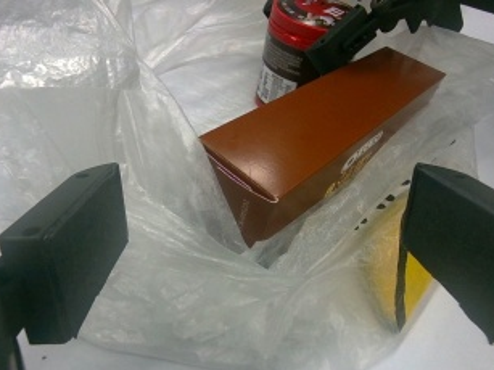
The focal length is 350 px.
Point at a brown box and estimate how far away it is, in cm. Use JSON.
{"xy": [295, 148], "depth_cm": 16.0}
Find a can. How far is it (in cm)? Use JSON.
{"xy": [301, 18], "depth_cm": 21.9}
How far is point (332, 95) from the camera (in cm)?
19.7
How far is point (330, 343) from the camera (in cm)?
15.1
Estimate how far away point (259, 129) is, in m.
0.17
